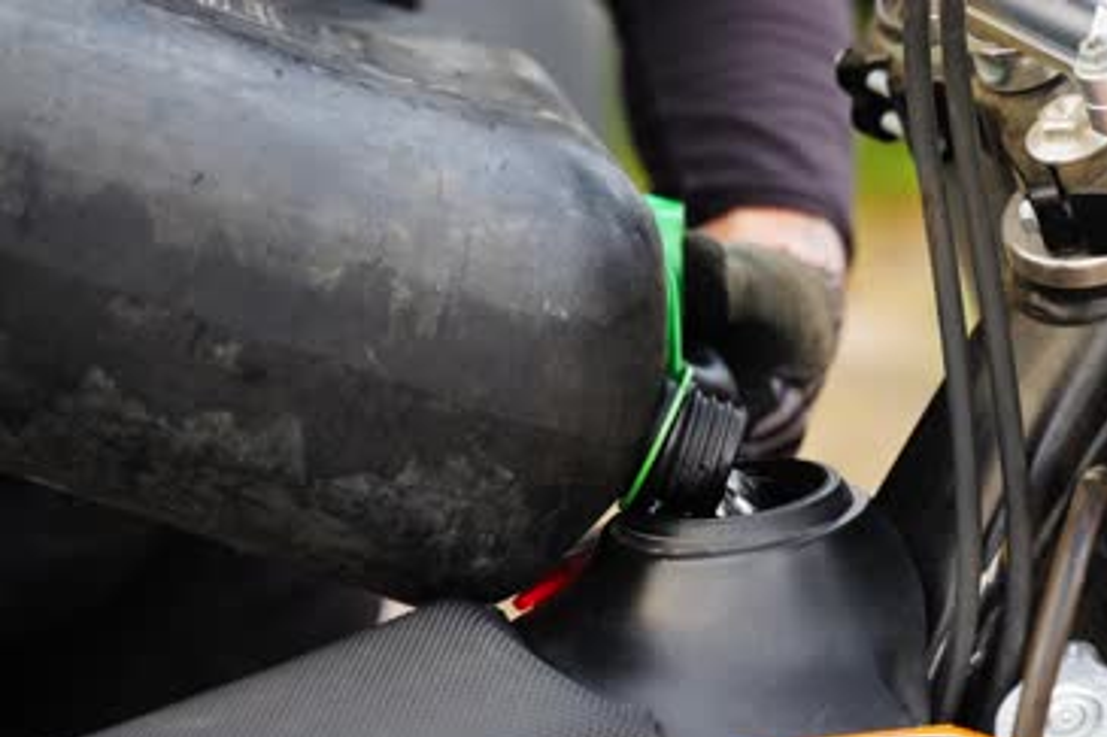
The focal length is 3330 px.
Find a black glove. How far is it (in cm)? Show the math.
Pixel: (762, 335)
Endpoints: (735, 244), (793, 453)
Apparent span = √((793 − 735)² + (453 − 244)²) = 217 px
True span ≈ 8.0 cm
Depth = focal length × true span ÷ apparent span = 3330 × 8.0 ÷ 217 = 122.8 cm
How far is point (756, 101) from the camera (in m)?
1.539
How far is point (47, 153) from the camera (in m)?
0.941
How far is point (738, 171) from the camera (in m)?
1.518
